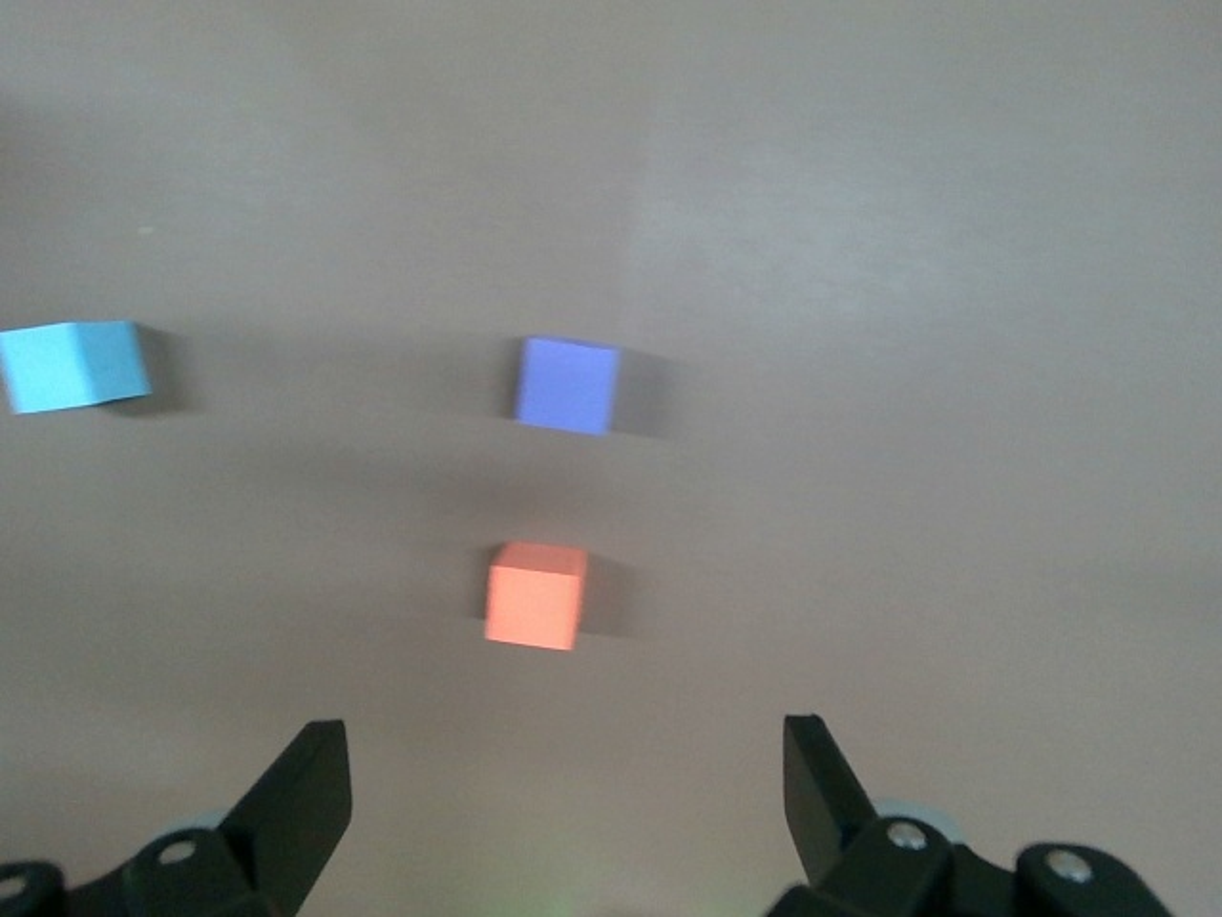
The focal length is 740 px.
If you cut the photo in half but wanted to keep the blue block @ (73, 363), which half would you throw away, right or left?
right
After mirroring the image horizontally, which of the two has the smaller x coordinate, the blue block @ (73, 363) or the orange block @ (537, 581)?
the orange block
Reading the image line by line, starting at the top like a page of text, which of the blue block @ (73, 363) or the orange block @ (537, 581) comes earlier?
the blue block
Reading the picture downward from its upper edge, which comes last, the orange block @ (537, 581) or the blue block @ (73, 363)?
the orange block
